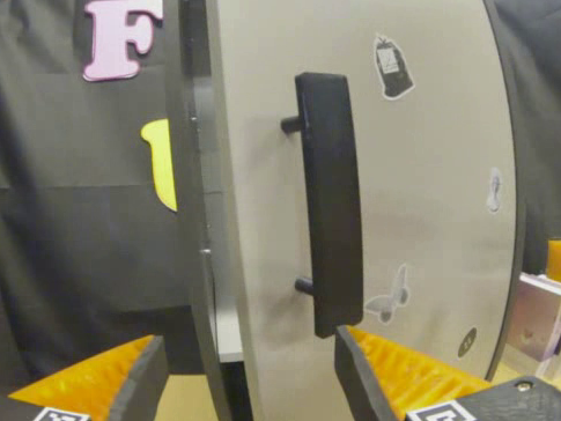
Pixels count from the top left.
How far is point (6, 212) located from point (10, 45) in inches? No need to be exact.
19 inches.
What's the distance between point (19, 360) and point (139, 289) in inches? No need to be exact.
15 inches.
What's the camera's distance to point (6, 212) in inches? No need to be exact.
26 inches.
